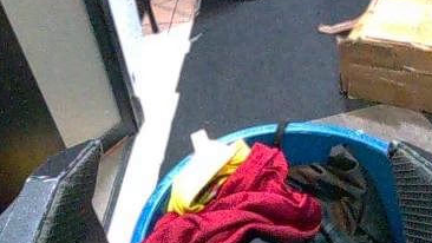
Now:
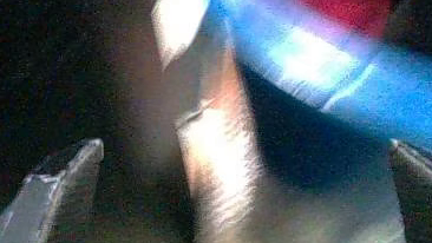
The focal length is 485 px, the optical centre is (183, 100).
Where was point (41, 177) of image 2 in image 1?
on the gripper
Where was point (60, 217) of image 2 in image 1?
on the gripper
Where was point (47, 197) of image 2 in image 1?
on the gripper
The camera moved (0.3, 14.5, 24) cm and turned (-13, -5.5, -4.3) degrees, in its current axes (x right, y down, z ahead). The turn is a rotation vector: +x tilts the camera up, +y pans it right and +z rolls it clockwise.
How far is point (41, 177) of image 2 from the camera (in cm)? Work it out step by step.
Same point in image 1: it moves with the camera, so can't triangulate
Depth by eye ≈ 8.7 cm
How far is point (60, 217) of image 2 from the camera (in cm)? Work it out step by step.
Same point in image 1: it moves with the camera, so can't triangulate
Depth by eye ≈ 8.4 cm
